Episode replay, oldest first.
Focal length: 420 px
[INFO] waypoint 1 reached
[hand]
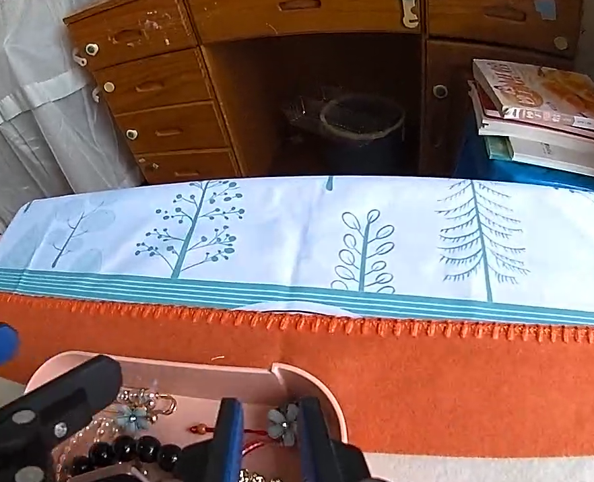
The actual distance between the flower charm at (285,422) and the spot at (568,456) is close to 15 centimetres.
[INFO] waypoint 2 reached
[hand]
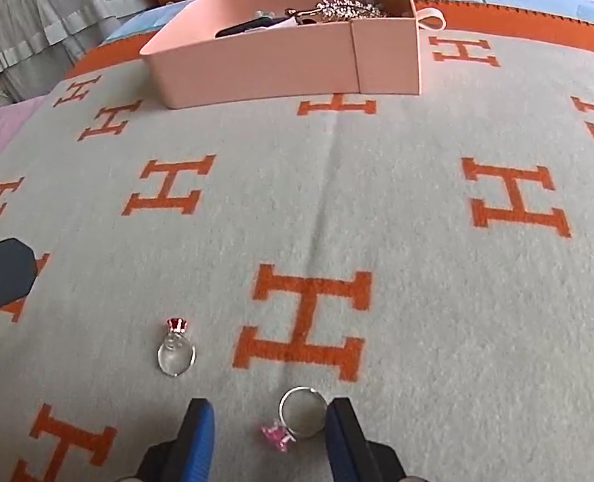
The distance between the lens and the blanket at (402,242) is 16 centimetres.
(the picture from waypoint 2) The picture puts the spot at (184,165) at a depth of 22 centimetres.
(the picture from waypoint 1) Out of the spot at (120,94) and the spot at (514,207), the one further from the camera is the spot at (120,94).
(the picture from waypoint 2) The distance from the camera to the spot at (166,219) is 19 centimetres.
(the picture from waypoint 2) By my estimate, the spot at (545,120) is 19 centimetres from the camera.
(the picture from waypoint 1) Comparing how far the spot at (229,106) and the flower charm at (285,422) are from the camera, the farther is the spot at (229,106).
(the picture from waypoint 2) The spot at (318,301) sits 15 centimetres from the camera.
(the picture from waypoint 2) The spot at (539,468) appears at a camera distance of 10 centimetres.
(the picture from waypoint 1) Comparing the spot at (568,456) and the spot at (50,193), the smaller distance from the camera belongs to the spot at (568,456).
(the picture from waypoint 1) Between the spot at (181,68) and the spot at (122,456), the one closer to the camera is the spot at (122,456).
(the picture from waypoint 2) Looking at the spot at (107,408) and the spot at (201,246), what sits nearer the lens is the spot at (107,408).
